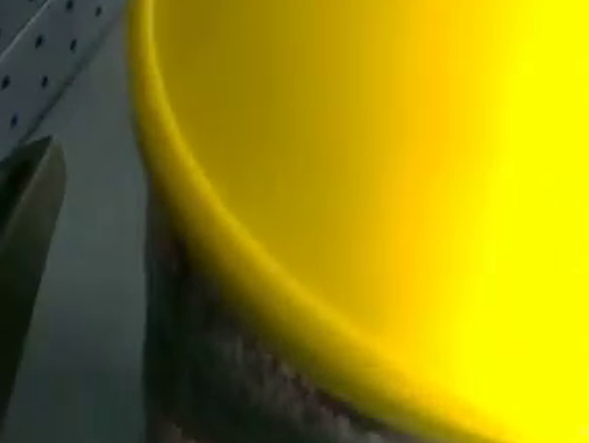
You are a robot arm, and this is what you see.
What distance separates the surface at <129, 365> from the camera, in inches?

9.3 in

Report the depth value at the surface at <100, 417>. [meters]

0.227 m

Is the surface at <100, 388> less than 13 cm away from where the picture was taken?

No

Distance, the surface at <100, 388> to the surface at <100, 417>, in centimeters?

1.0 cm

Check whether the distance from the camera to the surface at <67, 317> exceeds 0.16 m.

Yes

